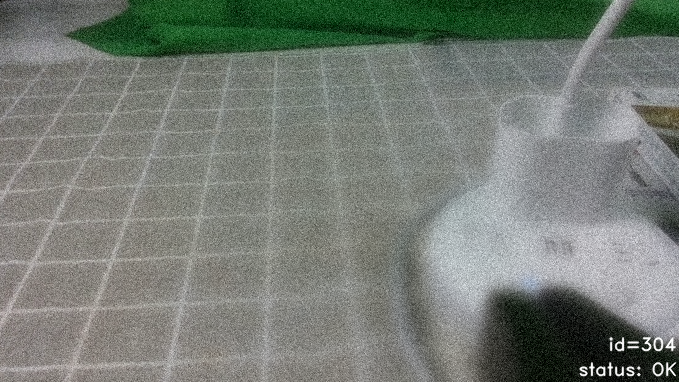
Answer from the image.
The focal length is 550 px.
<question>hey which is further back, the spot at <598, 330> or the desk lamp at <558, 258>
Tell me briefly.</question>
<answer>I think the desk lamp at <558, 258>.</answer>
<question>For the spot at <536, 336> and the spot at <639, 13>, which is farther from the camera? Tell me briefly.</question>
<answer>The spot at <639, 13> is the farther one.</answer>
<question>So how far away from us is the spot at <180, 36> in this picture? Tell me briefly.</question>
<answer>Roughly 0.590 m.</answer>
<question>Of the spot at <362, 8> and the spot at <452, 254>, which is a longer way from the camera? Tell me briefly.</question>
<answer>The spot at <362, 8> is more distant.</answer>
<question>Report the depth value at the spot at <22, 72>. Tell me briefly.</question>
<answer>Maybe 0.564 m.</answer>
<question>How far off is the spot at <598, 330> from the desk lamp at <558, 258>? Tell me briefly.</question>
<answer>0.205 m or so.</answer>
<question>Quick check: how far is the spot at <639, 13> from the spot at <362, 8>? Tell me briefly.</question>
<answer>I get 0.293 m.</answer>
